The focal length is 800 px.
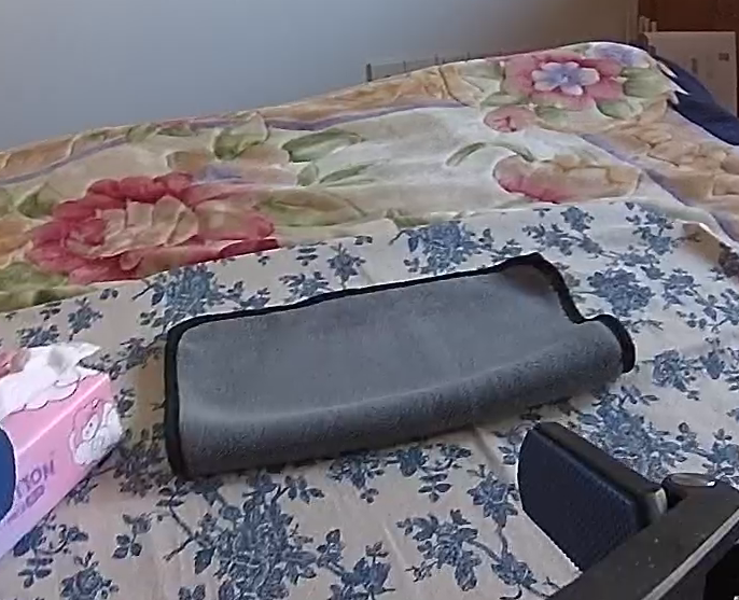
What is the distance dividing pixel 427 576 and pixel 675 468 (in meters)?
0.165

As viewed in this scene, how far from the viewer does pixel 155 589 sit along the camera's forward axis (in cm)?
38.5

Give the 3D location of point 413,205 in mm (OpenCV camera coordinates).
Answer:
(46, -98, 836)

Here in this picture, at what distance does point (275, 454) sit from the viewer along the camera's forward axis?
46.2 centimetres

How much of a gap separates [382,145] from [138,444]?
1.968ft

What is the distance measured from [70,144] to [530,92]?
0.652m

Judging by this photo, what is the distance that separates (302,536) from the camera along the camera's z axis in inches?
16.44

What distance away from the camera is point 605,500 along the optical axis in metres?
0.113

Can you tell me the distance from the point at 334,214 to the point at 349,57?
112.1 cm

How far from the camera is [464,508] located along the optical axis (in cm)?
43.1

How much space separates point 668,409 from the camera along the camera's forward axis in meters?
0.490

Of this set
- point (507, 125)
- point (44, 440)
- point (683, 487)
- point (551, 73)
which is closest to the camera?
point (683, 487)

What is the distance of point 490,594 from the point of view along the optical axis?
0.376 metres

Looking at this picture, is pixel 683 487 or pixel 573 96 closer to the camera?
pixel 683 487

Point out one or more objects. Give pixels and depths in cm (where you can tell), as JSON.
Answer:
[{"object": "pink tissue box", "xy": [28, 448]}, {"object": "blue-flowered cloth", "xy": [265, 534], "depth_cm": 42.0}, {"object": "floral bedspread", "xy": [157, 200], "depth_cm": 89.6}]

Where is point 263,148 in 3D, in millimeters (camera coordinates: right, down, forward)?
(-134, -193, 1002)

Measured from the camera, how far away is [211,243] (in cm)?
79.3

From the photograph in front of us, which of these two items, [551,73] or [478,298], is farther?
[551,73]
